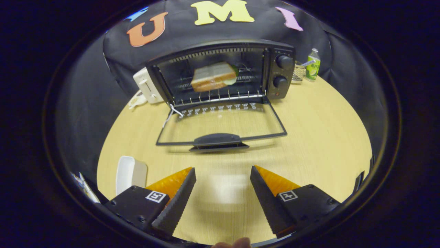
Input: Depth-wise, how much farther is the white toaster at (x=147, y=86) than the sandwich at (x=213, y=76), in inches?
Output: 1.6
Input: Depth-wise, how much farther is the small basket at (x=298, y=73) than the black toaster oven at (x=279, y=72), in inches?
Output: 4.4
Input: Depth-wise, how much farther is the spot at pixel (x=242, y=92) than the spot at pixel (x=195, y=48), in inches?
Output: 5.3
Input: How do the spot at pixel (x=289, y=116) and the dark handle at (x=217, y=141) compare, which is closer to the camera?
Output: dark handle at (x=217, y=141)
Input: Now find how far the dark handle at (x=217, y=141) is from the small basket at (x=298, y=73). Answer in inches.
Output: 16.6
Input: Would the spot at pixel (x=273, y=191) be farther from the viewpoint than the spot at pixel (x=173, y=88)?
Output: no
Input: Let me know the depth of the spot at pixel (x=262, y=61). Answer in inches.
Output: 7.5
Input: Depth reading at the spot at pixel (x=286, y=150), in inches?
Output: 7.8
